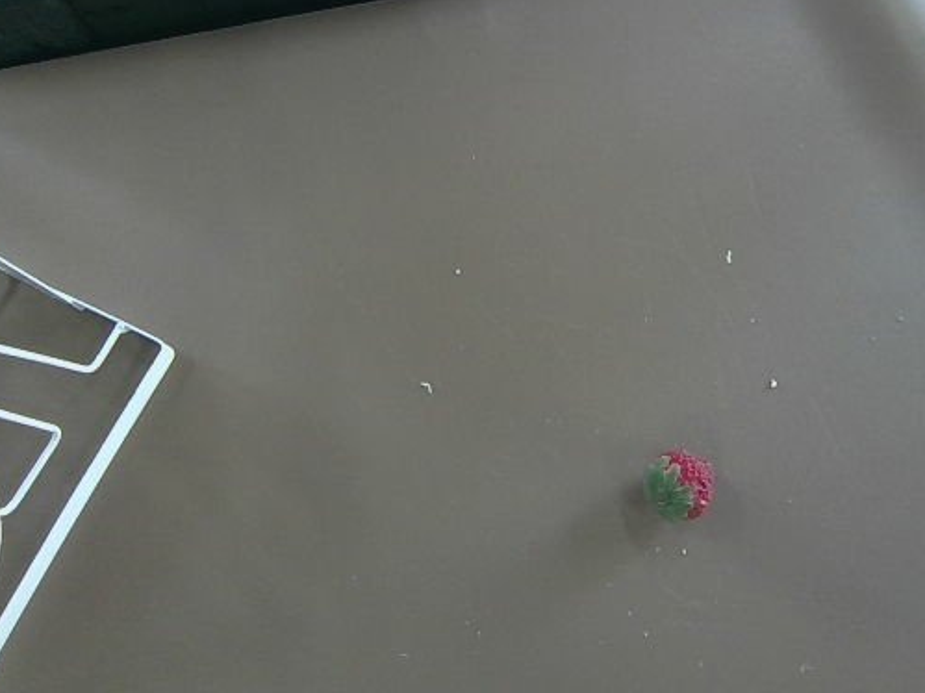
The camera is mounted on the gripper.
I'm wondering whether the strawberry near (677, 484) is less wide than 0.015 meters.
No.

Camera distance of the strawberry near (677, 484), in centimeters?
Approximately 39.7 centimeters.

